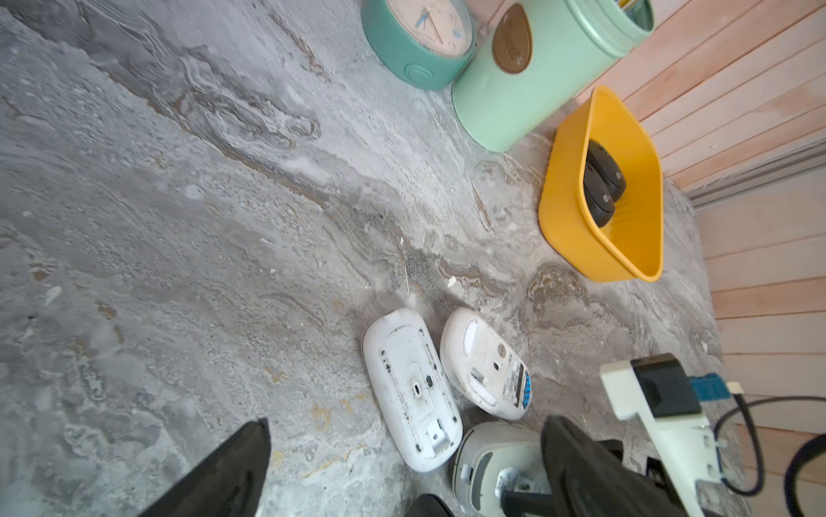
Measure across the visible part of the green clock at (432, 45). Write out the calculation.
Real size: about 11.1 cm
Endpoints: (370, 45), (474, 45)
Size in pixels = 474 - 370 = 104 px
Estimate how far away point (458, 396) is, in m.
0.25
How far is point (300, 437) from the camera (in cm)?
19.1
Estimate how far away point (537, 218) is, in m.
0.36
